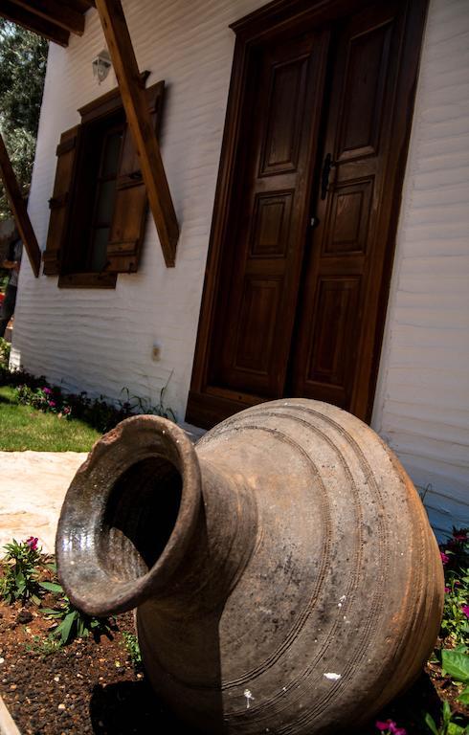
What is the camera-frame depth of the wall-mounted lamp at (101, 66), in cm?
670.7
